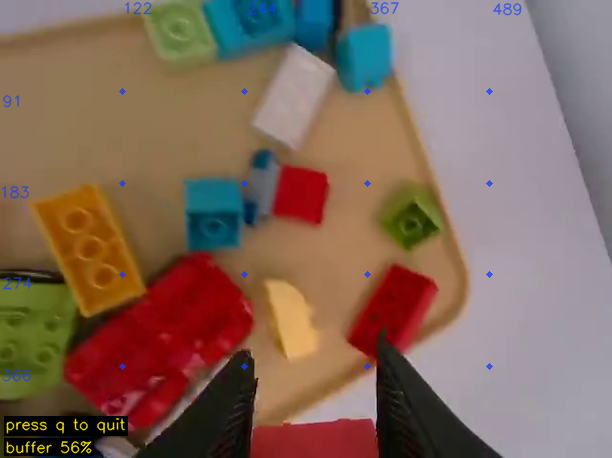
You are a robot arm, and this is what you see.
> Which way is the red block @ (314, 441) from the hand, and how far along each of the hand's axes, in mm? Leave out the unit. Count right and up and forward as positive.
[-1, -9, -14]
